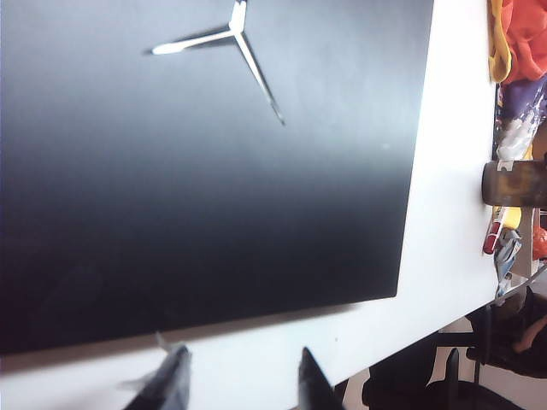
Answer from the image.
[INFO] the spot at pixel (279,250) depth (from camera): 154 mm
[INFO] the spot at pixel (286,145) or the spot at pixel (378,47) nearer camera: The spot at pixel (286,145)
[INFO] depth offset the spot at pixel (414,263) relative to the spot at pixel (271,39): 222 mm
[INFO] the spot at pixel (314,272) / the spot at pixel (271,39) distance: 99 mm
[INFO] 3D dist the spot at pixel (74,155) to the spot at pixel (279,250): 84 mm
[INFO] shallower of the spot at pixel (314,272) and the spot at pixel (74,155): The spot at pixel (74,155)
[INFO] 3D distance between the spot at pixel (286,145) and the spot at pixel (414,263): 257 mm
